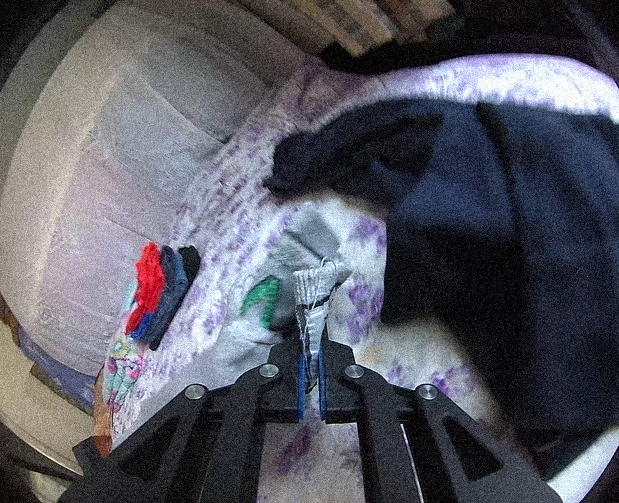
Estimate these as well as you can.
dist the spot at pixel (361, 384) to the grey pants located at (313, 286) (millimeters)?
approximately 54 millimeters
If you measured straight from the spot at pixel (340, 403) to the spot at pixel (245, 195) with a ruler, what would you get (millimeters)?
approximately 591 millimeters
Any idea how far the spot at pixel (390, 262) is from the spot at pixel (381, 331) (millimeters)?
approximately 50 millimeters
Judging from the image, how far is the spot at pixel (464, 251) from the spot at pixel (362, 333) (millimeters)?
approximately 88 millimeters
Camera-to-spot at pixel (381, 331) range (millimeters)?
approximately 141 millimeters
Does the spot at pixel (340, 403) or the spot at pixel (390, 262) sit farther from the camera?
the spot at pixel (390, 262)
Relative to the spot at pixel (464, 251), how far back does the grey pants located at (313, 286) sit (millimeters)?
approximately 29 millimeters
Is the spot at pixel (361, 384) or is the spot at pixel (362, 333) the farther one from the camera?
the spot at pixel (362, 333)
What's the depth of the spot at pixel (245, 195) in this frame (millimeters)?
approximately 585 millimeters
